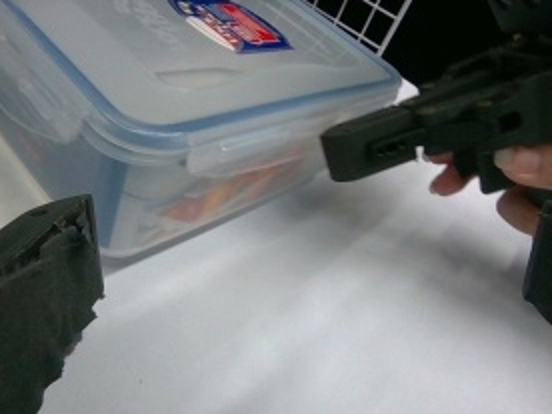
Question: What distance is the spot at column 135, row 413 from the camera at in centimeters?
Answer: 14.9

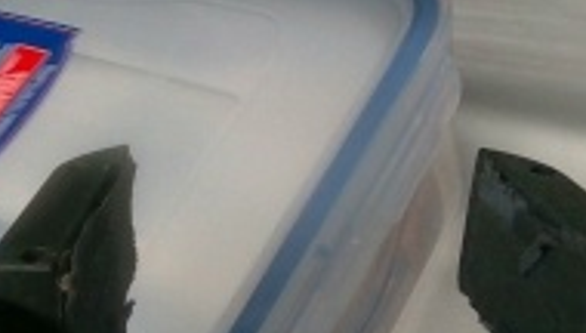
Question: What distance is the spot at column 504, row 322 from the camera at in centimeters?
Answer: 8.7

